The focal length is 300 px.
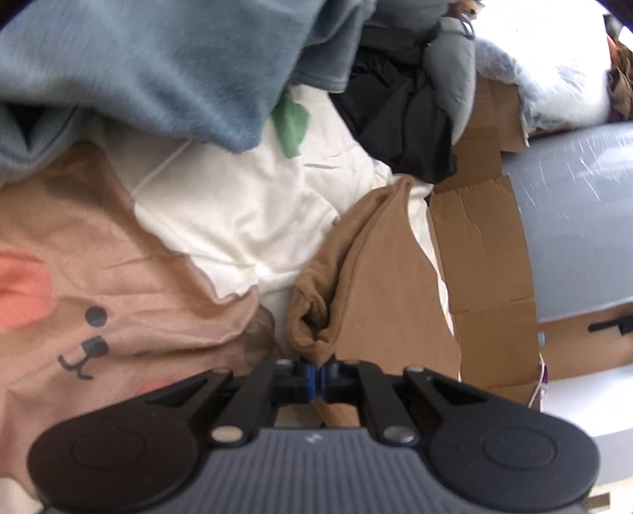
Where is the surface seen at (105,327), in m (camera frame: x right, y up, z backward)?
(-0.088, -0.022, -0.100)

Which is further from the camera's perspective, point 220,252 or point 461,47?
point 461,47

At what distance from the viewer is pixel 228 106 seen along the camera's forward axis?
4.46 inches

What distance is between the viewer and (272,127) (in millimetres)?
188

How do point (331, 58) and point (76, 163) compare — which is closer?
point (76, 163)

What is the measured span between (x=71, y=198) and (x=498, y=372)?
0.763 metres

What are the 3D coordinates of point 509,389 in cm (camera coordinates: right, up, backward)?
(45.6, -26.7, -54.8)

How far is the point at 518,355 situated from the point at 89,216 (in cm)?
74.5

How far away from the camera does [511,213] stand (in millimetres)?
539

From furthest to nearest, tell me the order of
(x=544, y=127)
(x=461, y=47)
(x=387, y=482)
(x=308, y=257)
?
1. (x=544, y=127)
2. (x=461, y=47)
3. (x=308, y=257)
4. (x=387, y=482)

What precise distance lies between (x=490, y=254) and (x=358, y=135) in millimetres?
456

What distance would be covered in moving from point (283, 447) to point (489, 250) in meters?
0.660

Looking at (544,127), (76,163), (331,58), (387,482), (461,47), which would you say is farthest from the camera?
(544,127)

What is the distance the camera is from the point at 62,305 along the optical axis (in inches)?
3.36

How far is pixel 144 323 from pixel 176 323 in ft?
0.066

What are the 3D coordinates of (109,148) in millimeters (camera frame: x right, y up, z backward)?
(-100, 62, -108)

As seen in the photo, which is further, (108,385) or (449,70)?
(449,70)

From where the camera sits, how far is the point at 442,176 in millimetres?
403

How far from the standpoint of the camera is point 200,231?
0.149 meters

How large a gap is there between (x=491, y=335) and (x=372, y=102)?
1.810 feet

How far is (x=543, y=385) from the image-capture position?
510mm

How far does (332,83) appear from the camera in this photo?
174mm

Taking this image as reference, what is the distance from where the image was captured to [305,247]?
0.220 meters
